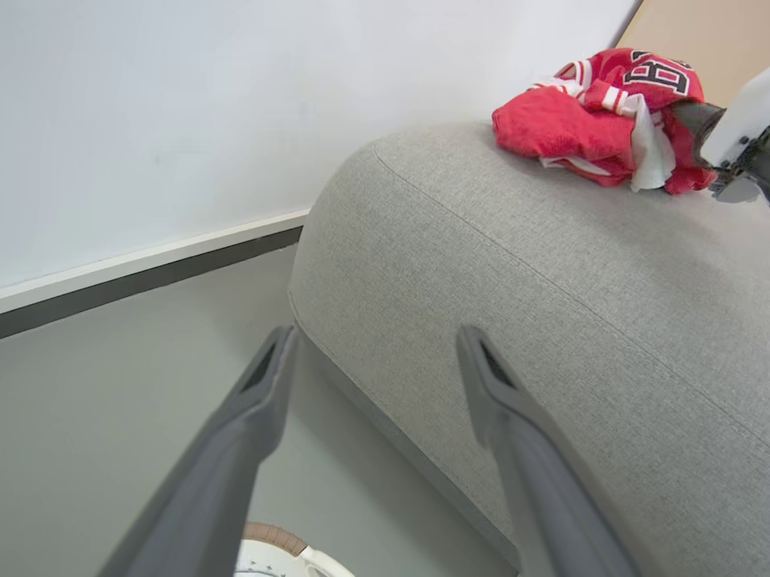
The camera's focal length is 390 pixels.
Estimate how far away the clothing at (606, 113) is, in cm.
35.8
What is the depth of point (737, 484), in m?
0.245
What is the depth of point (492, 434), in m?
0.082
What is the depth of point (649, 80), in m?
0.340
